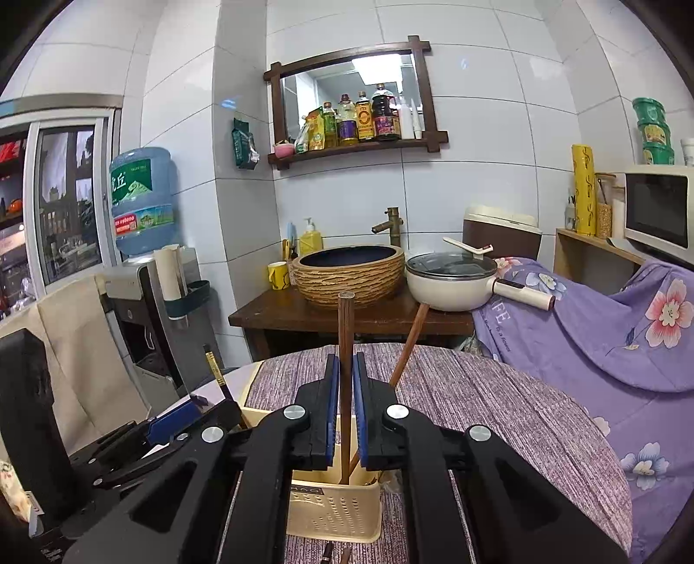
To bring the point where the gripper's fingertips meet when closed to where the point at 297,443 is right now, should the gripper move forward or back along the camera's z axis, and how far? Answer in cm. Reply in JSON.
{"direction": "back", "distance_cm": 6.4}

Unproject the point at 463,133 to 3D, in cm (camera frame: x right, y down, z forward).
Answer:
(48.0, -65.0, 87.4)

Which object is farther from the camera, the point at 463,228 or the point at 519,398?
the point at 463,228

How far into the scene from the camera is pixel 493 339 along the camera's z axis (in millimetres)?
628

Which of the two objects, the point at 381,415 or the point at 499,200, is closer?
the point at 381,415

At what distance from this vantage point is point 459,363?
490 millimetres

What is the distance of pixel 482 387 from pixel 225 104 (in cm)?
117.9

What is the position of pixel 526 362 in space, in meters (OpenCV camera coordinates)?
(0.454, 0.175, 0.545)

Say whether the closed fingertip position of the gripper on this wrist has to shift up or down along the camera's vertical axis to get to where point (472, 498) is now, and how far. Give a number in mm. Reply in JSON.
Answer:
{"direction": "down", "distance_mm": 18}

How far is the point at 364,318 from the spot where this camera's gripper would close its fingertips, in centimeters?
62.7

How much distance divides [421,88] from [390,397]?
1.172m

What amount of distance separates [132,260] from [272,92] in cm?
96.5

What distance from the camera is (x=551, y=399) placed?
32.9cm

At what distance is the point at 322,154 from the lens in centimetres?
99.4

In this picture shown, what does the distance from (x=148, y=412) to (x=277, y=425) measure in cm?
133.4

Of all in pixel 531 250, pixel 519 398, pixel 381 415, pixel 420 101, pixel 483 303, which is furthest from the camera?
pixel 420 101

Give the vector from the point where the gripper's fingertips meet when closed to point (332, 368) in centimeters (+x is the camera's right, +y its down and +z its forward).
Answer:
(-0.7, -0.5, -2.1)

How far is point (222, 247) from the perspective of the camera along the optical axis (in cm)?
86.2

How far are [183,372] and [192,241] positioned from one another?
0.496 metres

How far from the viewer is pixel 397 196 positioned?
3.414 feet

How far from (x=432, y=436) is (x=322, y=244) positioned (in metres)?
1.153

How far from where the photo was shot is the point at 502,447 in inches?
2.25

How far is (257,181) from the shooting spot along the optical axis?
1021mm

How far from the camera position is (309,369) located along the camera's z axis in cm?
52.6

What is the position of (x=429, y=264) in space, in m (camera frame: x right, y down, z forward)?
(0.241, -0.081, 0.752)

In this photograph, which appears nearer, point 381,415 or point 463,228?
point 381,415

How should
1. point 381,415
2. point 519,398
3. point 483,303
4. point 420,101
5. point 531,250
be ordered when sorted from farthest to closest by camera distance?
point 420,101
point 531,250
point 483,303
point 519,398
point 381,415
